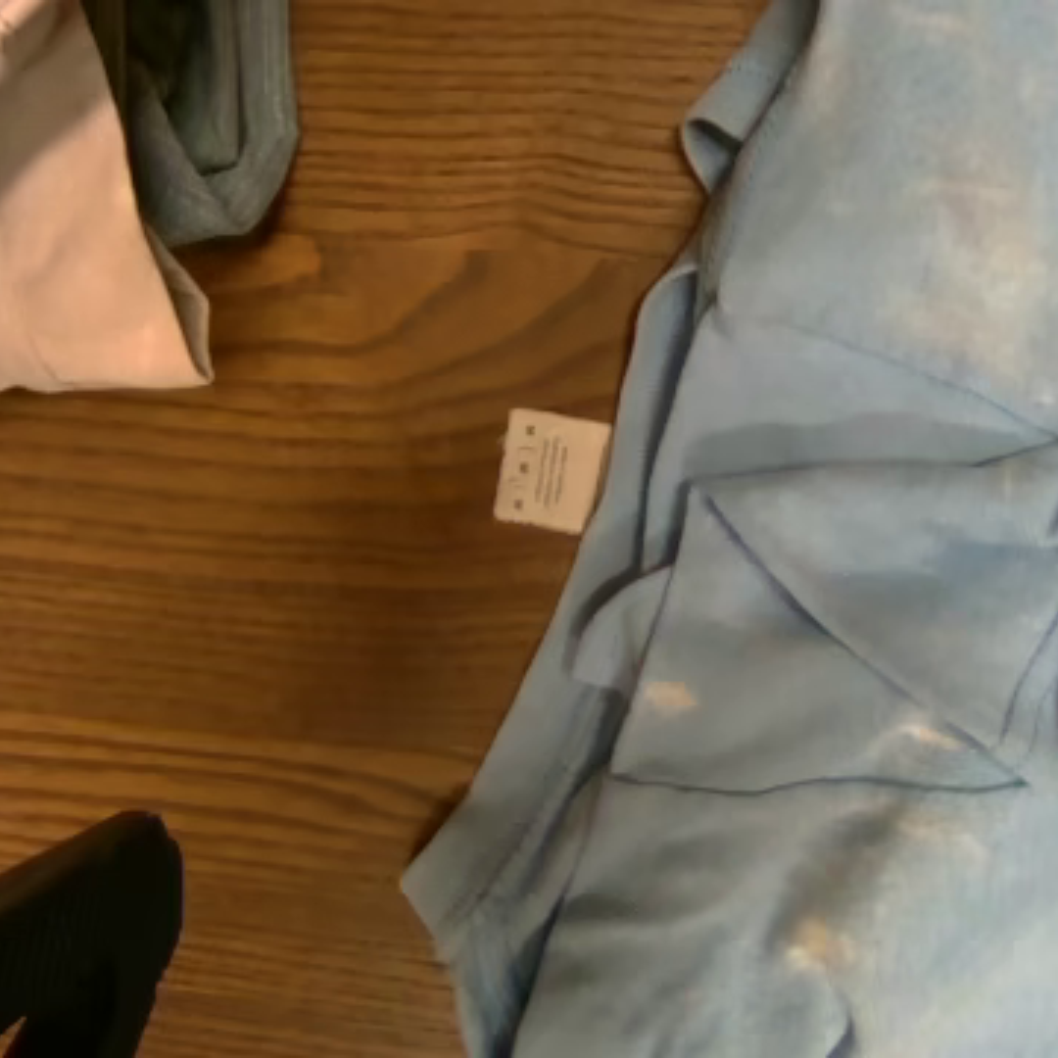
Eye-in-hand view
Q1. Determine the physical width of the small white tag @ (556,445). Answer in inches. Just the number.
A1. 0.9

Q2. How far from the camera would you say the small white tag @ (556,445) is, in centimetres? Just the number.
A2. 22.4

